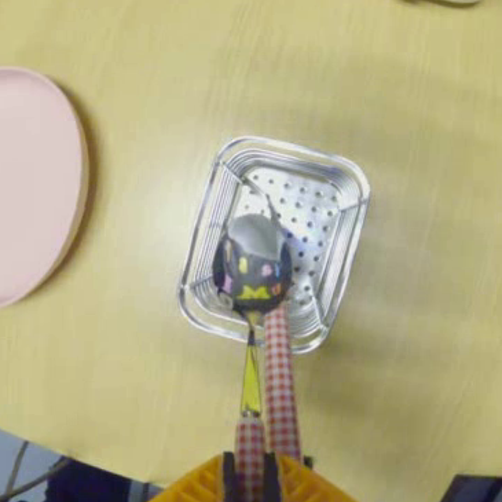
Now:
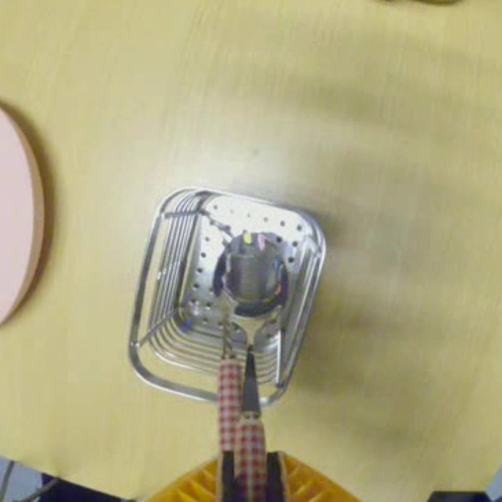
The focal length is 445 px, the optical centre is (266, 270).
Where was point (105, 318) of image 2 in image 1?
[141, 286]
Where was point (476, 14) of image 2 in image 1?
[491, 16]
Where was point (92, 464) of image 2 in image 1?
[114, 445]
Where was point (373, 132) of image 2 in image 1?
[400, 118]
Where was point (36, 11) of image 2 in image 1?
[87, 1]
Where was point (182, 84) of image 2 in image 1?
[226, 70]
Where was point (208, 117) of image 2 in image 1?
[250, 99]
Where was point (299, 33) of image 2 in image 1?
[333, 29]
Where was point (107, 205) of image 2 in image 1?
[150, 177]
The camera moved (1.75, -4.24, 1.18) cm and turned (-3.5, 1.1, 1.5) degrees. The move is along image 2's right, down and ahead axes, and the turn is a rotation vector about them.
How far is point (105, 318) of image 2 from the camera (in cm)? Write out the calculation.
Same point in image 1: (141, 286)
Lens distortion: too large to triangulate
Depth ≈ 30.2 cm
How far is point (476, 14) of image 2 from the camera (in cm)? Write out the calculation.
Same point in image 1: (491, 16)
Lens distortion: too large to triangulate
Depth ≈ 25.8 cm
